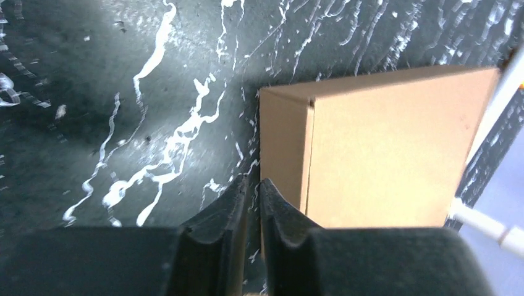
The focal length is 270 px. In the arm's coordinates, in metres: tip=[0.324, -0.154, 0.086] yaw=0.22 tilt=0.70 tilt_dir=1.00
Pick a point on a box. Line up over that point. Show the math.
Box: pixel (366, 135)
Spot straight below the gripper: (206, 141)
Gap right in the picture ≈ 0.108 m
Gap up in the picture ≈ 0.005 m
Picture right, in the arm's axes = (cos(yaw), sin(yaw)) = (cos(0.22), sin(0.22)) = (0.976, 0.218)
Picture up, in the arm's axes = (-sin(yaw), cos(yaw)) = (-0.218, 0.976)
Move = gap right × picture right + gap up × picture up = 0.108 × (0.976, 0.218) + 0.005 × (-0.218, 0.976) = (0.104, 0.028) m
Target = tip + move = (0.324, -0.154) + (0.104, 0.028) = (0.428, -0.126) m
Distance to move = √(0.104² + 0.028²) = 0.108 m
Already lined up (within 0.02 m)? 0.108 ≥ 0.02, so no
